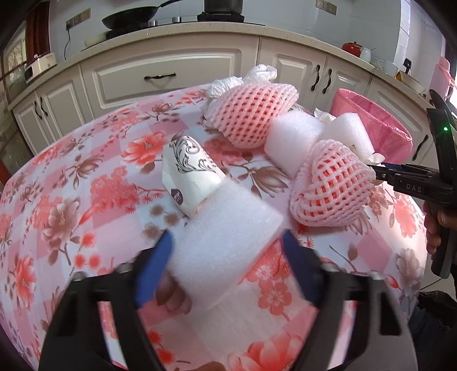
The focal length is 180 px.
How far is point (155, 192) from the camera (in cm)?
18.4
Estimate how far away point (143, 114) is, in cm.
30.3
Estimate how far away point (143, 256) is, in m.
0.08
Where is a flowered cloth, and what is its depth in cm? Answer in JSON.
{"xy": [91, 202], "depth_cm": 16.7}
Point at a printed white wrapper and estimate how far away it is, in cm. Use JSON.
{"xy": [191, 175], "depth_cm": 13.0}
